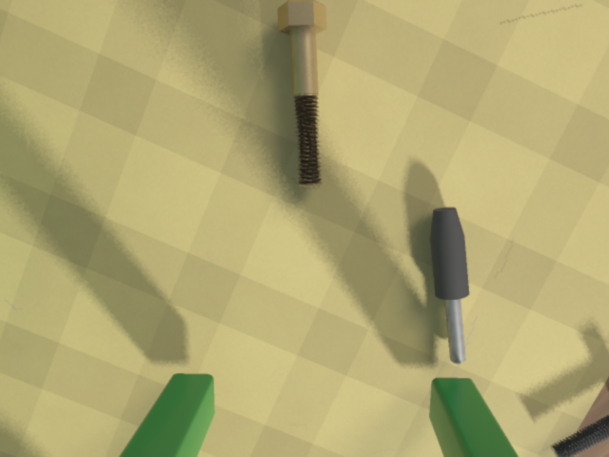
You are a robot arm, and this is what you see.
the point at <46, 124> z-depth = 12 centimeters
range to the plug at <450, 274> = 11 centimeters
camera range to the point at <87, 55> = 11 centimeters
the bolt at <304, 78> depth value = 10 centimeters
